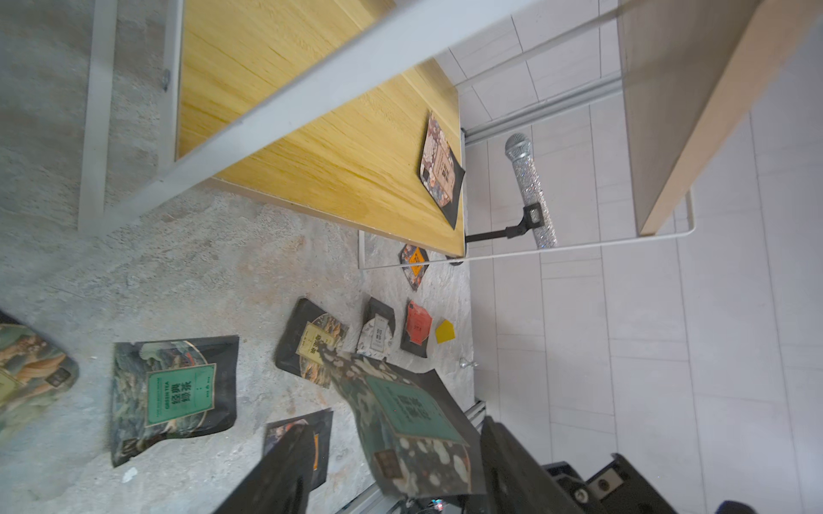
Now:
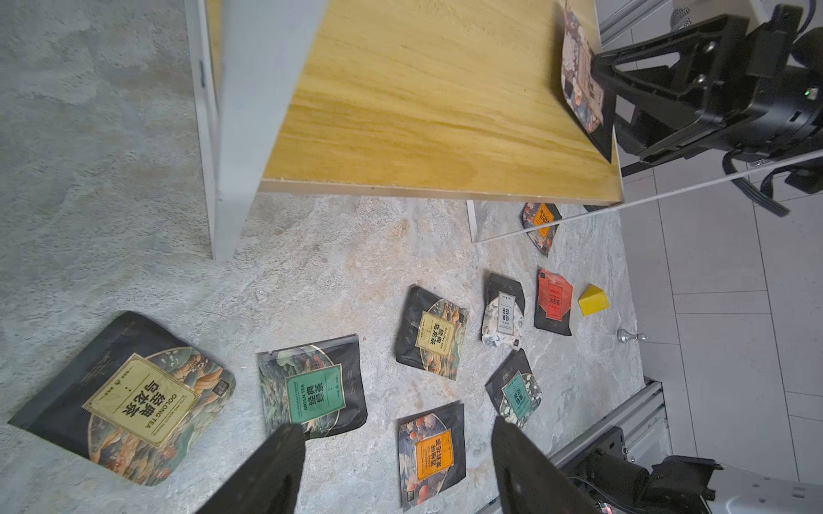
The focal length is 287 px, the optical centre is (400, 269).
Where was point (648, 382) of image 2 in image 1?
[477, 401]
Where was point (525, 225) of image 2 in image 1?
[402, 262]
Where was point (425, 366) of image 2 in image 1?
[302, 374]
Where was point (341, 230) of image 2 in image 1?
[237, 232]
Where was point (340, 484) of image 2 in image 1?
[191, 492]
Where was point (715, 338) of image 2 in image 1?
[518, 367]
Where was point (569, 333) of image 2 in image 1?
[425, 356]
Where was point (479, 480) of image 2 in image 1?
[338, 485]
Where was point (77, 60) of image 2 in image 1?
out of view
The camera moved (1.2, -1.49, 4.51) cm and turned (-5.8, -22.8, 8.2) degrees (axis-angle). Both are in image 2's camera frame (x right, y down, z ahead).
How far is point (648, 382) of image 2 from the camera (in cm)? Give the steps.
In image 1: (477, 401)
Lens distortion: small, but non-square pixels can throw off triangulation
Estimated depth ~ 61.1 cm
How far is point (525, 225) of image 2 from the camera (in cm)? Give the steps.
In image 1: (402, 262)
Lens distortion: small
Corrected for the turn = (402, 262) rotated by (5.8, 22.8, -8.2) degrees = (520, 222)
Parallax in x = 520 - 525 = -5 px, too small to triangulate
Estimated depth ~ 41.5 cm
